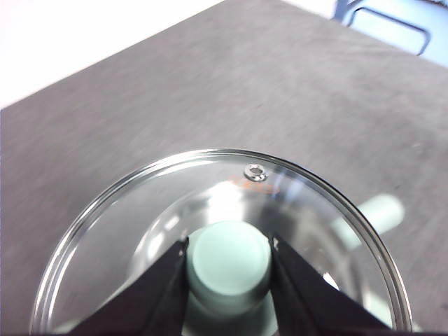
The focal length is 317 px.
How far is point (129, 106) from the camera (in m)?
0.517
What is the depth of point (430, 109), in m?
0.561
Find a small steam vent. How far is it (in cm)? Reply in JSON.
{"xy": [256, 171], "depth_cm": 17.6}
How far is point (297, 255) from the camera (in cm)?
10.1
